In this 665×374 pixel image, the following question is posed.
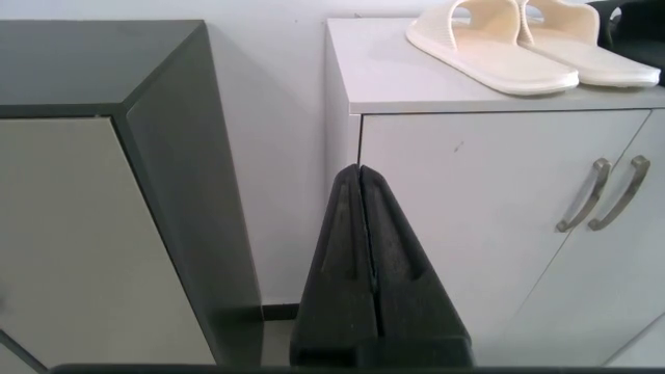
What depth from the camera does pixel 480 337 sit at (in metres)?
0.530

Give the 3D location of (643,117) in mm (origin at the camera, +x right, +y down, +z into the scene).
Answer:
(280, -66, 302)

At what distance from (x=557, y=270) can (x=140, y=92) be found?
516 millimetres

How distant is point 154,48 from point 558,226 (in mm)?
501

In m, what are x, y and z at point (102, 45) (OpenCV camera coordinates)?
(-0.270, -0.172, 0.393)

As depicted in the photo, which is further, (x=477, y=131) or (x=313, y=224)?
(x=313, y=224)

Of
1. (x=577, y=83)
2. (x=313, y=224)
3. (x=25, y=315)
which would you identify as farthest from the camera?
(x=313, y=224)

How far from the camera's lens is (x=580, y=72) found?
30.9 cm

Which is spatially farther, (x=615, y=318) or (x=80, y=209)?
(x=615, y=318)

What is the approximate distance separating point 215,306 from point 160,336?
7.9cm

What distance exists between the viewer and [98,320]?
428 mm

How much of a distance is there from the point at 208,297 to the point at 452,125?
38.2 cm

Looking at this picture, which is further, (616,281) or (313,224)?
(313,224)

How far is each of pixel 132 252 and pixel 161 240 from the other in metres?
0.038

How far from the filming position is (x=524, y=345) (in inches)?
22.12

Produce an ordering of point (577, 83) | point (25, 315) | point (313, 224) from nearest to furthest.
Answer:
point (577, 83)
point (25, 315)
point (313, 224)

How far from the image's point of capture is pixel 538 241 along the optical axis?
15.48 inches

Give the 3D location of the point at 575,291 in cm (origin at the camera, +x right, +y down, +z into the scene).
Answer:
(33.7, 13.9, 46.7)

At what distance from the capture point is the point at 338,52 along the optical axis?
1.249 ft

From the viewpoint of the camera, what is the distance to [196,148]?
1.455 feet

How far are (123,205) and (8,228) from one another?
0.394 ft

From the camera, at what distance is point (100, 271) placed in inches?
14.79

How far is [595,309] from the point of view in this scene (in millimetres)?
504
